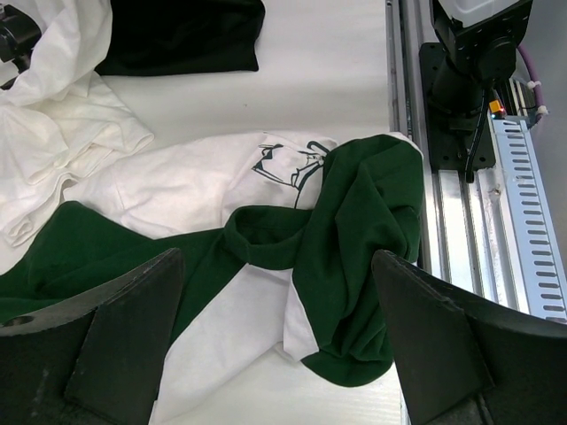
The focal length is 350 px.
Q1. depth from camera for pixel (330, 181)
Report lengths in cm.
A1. approximately 32.1 cm

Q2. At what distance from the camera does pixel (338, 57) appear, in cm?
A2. approximately 48.7 cm

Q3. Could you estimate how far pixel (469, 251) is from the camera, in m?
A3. approximately 0.355 m

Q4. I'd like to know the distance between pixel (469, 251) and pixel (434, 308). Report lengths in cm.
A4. approximately 30.3 cm

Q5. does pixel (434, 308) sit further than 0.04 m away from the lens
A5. yes

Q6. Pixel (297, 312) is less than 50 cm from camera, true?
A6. yes

